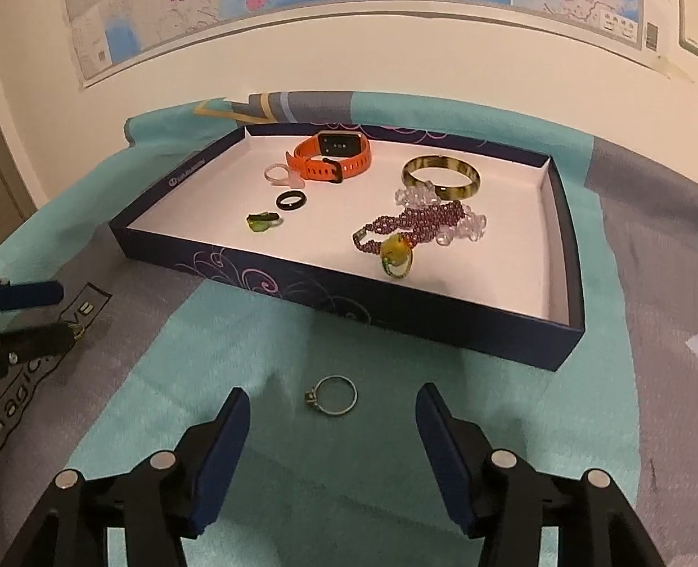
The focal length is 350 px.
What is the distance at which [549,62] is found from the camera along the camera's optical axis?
23.7 centimetres

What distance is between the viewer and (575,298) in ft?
0.444

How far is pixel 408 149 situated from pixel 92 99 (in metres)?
0.693

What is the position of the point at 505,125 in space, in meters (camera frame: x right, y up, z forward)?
(0.153, 0.155, 0.286)

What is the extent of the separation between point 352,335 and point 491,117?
267 millimetres

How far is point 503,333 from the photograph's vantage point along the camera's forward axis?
134 millimetres

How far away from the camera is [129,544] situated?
0.130 feet

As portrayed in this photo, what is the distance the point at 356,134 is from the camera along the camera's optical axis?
11.10 inches

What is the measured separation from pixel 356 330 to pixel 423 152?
0.611ft

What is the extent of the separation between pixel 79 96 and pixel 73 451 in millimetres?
802

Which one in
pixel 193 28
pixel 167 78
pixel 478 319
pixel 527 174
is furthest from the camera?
pixel 167 78

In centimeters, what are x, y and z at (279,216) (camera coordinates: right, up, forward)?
(-4.6, 4.5, 22.5)

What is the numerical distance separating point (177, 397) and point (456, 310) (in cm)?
13.2

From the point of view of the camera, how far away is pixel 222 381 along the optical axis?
148 millimetres

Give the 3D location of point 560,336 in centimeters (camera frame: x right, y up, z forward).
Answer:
(8.7, -2.0, 12.1)

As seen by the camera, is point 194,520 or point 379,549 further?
point 379,549

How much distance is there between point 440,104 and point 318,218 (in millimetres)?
193

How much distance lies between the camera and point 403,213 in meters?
0.215

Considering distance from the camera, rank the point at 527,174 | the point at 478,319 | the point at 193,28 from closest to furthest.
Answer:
the point at 478,319 → the point at 527,174 → the point at 193,28

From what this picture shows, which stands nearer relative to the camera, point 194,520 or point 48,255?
point 194,520

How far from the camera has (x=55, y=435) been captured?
122 millimetres

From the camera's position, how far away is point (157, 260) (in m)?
0.209

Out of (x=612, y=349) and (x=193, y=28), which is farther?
(x=193, y=28)
